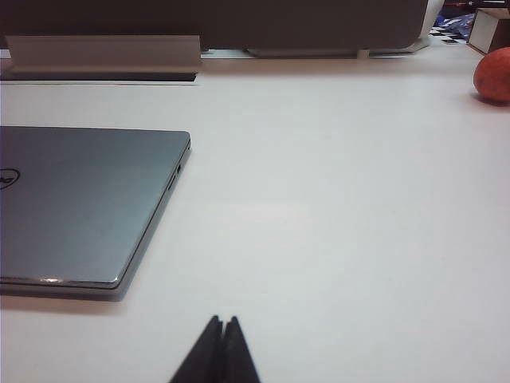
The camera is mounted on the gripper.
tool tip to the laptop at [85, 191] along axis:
216 millimetres.
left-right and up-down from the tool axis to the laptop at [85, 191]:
154 millimetres left / 93 millimetres down.
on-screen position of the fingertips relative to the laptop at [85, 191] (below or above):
Below.
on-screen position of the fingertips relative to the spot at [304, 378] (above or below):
Above.
